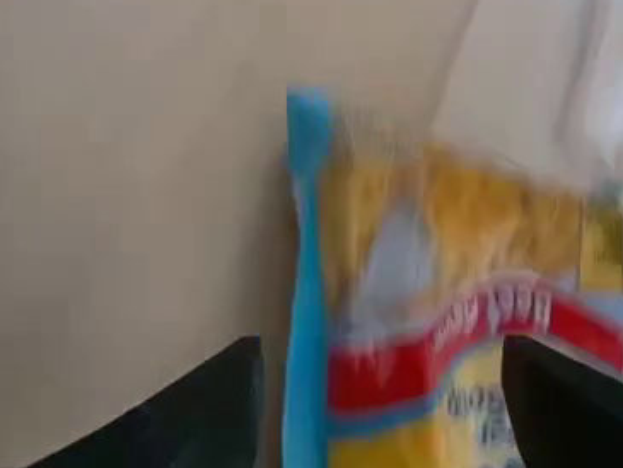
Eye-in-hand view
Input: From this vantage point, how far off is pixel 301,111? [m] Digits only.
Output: 0.128
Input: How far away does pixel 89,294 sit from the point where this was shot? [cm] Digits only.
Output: 10.9
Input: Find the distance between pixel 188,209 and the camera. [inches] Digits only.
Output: 4.9
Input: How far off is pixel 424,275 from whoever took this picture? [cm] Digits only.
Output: 12.9
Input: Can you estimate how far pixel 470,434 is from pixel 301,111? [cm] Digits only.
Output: 8.7
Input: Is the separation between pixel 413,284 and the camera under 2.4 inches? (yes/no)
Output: No.
